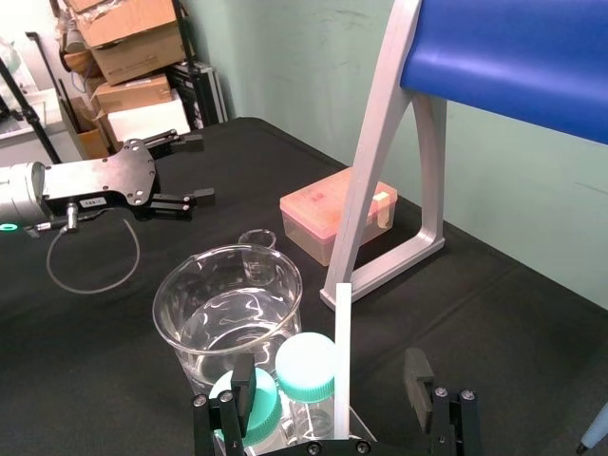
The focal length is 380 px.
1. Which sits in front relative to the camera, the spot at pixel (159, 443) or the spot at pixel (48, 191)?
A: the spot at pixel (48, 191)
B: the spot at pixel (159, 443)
B: the spot at pixel (159, 443)
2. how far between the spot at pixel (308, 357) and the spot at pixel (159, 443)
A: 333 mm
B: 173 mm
B: 173 mm
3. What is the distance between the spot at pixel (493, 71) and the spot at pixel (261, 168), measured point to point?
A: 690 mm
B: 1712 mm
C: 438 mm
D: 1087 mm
C: 438 mm
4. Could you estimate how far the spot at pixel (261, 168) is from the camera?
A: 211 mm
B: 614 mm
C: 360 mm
B: 614 mm
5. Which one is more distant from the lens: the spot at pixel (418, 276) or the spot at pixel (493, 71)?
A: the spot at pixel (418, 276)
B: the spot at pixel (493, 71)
A: the spot at pixel (418, 276)
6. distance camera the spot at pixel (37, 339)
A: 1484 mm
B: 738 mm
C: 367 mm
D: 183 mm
C: 367 mm
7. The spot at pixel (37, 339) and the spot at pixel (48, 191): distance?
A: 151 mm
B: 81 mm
A: 151 mm
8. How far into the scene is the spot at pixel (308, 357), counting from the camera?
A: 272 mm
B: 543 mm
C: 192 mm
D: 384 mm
C: 192 mm
